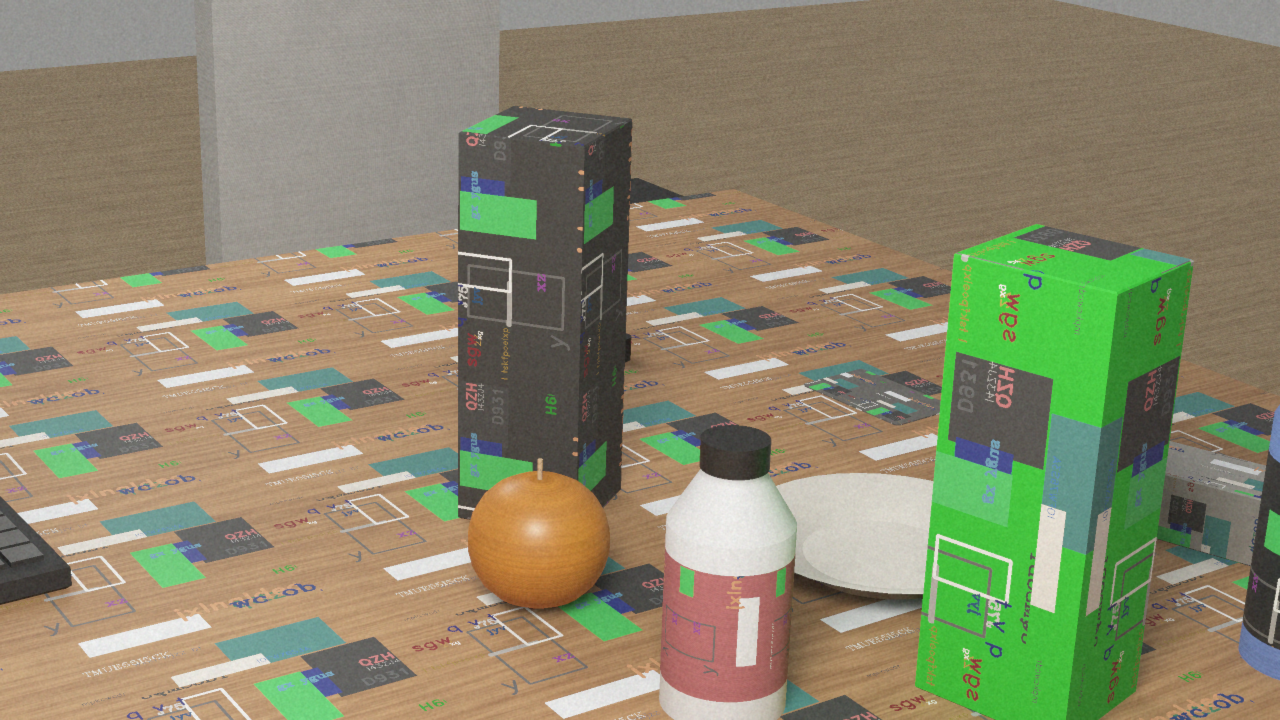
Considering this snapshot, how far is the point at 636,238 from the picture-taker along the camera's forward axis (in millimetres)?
1545

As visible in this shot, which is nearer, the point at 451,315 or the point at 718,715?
the point at 718,715

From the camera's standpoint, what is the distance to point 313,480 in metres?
1.067

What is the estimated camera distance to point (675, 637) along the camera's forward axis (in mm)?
823

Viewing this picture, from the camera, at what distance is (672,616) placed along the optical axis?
82.2 centimetres

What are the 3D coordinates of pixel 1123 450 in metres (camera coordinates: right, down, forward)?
(0.200, 0.037, 0.794)

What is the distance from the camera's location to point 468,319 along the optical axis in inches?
38.80

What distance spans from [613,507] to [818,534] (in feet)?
0.375

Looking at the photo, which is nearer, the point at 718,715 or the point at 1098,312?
the point at 1098,312

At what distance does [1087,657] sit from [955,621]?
5.9 centimetres

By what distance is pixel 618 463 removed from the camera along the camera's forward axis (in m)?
1.056

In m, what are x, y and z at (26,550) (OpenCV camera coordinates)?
(-0.298, 0.093, 0.933)

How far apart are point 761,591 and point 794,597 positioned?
0.484 ft

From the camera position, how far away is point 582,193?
94.2 cm

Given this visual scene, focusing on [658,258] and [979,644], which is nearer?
[979,644]

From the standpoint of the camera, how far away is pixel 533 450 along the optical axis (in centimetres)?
99.7

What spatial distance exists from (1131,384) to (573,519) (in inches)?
10.56
